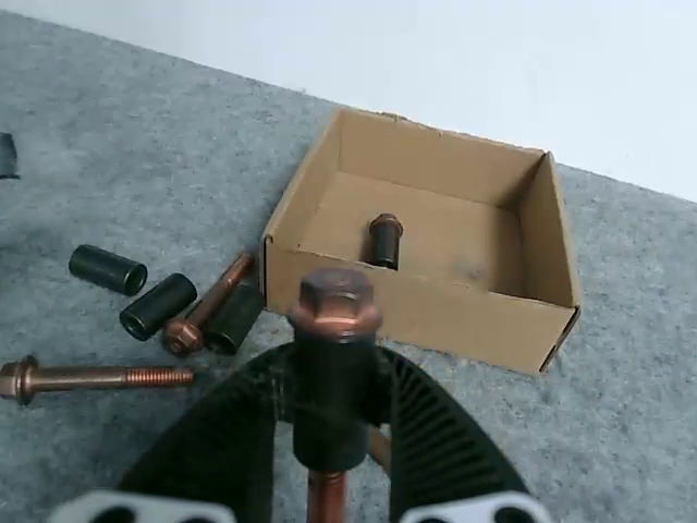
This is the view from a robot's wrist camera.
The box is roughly 15 cm across.
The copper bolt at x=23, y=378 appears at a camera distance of 20 cm.
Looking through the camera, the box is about 36 cm away.
